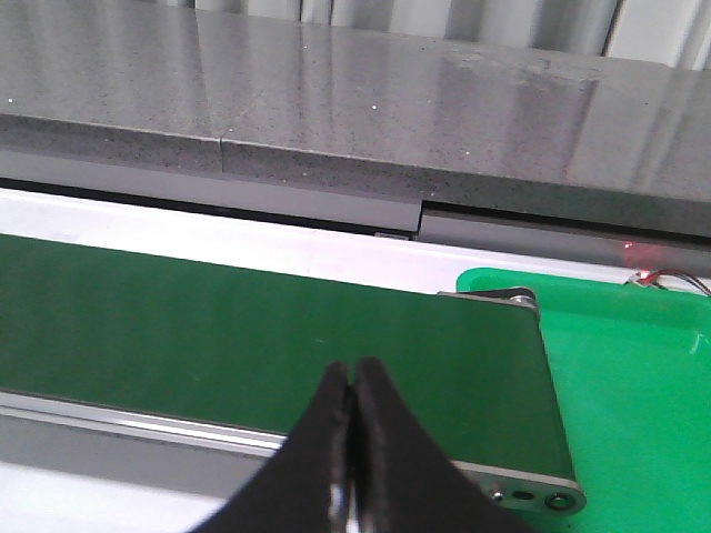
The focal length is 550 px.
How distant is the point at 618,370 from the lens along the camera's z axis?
1.562 ft

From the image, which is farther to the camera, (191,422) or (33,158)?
(33,158)

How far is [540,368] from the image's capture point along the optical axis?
14.65 inches

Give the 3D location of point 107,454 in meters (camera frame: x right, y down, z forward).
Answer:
(-0.158, 0.130, 0.356)

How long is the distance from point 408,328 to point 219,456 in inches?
6.01

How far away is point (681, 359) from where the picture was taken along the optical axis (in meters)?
0.496

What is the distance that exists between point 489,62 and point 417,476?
974 mm

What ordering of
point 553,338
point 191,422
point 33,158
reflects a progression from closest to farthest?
1. point 191,422
2. point 553,338
3. point 33,158

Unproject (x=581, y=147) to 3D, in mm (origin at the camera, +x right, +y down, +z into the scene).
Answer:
(272, -126, 652)

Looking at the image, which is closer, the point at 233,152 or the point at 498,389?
the point at 498,389

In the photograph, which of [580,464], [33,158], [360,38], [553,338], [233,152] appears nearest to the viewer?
[580,464]

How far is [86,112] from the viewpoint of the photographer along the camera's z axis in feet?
1.989

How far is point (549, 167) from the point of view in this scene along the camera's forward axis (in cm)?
59.3

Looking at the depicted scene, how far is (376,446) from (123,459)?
331 millimetres

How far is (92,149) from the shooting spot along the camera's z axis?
0.595 metres

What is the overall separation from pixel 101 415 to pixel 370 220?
36.5 centimetres

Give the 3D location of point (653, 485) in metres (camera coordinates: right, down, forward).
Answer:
(0.209, 0.161, 0.382)

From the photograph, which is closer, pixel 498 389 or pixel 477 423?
pixel 477 423

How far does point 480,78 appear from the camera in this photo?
0.865 metres

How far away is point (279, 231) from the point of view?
0.612 meters

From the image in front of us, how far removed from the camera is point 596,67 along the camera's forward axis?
3.228 feet

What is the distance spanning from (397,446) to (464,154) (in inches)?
21.79

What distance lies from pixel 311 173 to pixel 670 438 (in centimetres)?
39.9
